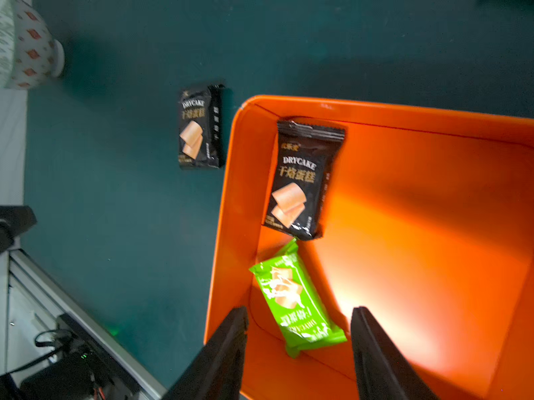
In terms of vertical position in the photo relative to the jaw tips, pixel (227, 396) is further down.
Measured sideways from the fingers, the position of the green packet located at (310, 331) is 1.6 cm to the right.
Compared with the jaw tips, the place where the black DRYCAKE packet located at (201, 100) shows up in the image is higher.
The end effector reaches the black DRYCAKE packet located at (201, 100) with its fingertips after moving 8.4 cm to the left, 6.9 cm up and 16.2 cm forward.
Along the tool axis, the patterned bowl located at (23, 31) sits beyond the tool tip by 25.7 cm.
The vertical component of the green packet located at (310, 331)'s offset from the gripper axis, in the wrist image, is 7.8 cm down.
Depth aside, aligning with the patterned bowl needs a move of 32.1 cm to the left and 13.4 cm up.
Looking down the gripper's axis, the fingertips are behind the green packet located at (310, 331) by 5.1 cm.
